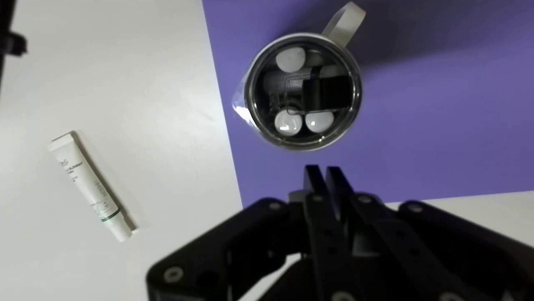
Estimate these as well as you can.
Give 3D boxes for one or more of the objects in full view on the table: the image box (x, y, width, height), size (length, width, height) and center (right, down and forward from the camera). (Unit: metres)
1. white tube: [48, 133, 84, 109], [0.140, 0.029, 0.019], [-0.205, 0.046, 0.368] m

